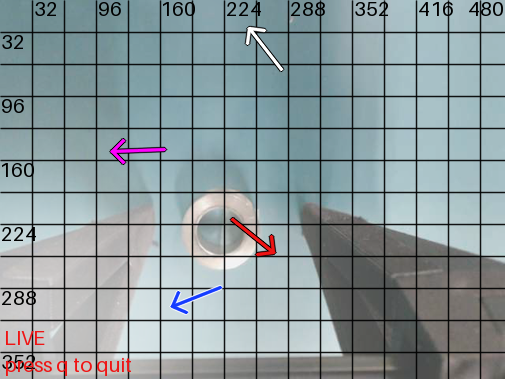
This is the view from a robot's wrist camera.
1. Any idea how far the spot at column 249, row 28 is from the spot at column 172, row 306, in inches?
Approximately 3.2 inches.
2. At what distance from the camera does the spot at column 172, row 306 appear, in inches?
5.8 inches.
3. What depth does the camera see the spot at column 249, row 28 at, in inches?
Roughly 5.4 inches from the viewpoint.
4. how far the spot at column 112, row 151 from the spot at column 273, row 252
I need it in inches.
That's roughly 2.1 inches.
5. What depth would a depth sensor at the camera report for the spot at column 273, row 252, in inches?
About 5.7 inches.
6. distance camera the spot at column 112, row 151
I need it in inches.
I'd say 5.4 inches.
